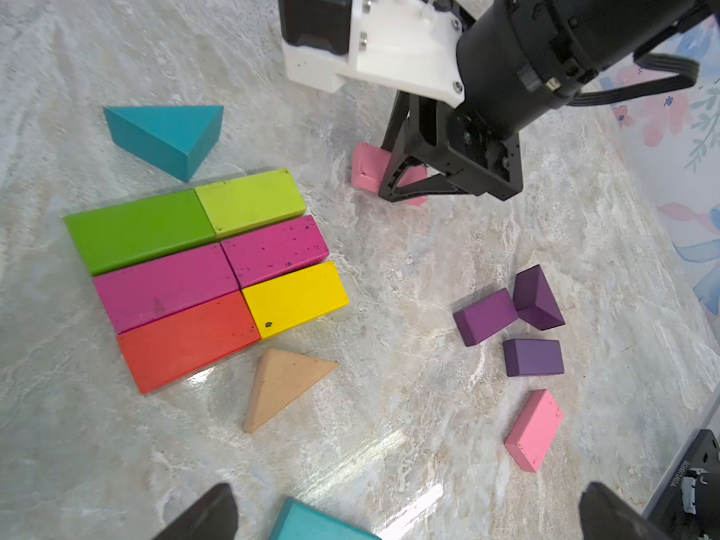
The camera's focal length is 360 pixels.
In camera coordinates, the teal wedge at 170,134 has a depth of 0.218 m.
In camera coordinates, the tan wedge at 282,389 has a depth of 0.198 m.
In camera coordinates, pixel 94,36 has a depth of 0.251 m.
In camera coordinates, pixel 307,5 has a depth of 0.166 m.
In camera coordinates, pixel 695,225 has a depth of 0.512 m.
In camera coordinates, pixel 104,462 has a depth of 0.186 m.
